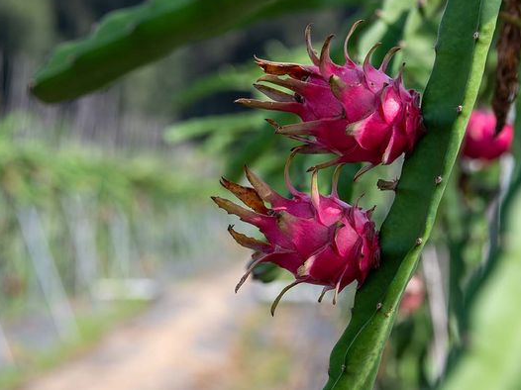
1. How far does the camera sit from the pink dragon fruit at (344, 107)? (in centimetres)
99.7 cm or so.
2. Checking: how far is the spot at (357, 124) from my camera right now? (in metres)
0.986 m or so.
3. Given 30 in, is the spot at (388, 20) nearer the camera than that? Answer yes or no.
no
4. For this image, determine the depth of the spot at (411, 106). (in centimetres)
That's 101.0 cm.
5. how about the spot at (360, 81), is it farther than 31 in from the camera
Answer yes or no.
yes
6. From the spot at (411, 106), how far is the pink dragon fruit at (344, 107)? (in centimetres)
Approximately 5.5 cm.
